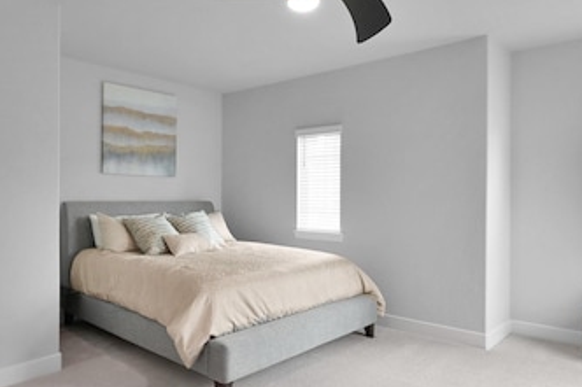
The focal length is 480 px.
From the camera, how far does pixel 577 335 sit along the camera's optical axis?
14.7 feet

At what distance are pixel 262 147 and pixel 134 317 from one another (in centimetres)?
296

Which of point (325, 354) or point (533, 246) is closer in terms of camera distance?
point (325, 354)

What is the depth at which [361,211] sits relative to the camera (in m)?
5.08

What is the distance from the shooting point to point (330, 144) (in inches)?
212

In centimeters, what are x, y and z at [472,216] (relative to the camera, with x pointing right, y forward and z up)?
(150, 437, -20)

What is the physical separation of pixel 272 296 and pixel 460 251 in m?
1.90

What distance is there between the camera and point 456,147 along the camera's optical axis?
4.47 m

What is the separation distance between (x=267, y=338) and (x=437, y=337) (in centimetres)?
198

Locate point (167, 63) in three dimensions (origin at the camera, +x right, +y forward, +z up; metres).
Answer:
(-1.31, 4.85, 1.34)

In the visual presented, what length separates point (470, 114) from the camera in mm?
4398

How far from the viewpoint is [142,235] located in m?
4.39

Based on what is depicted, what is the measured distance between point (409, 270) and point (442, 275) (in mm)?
317

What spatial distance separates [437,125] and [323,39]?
4.25 feet

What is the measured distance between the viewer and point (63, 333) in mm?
4096

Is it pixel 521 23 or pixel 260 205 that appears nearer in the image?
pixel 521 23

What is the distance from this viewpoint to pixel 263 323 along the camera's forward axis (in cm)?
331

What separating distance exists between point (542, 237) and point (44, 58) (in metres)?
4.42

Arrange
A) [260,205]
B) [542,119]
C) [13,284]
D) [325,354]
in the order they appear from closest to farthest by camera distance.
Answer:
[13,284] < [325,354] < [542,119] < [260,205]

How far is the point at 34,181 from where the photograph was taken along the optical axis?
121 inches

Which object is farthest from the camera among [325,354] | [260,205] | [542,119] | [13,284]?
[260,205]

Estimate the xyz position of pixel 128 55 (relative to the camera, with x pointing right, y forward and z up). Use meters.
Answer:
(-1.60, 4.51, 1.35)

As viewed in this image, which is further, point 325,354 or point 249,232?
point 249,232
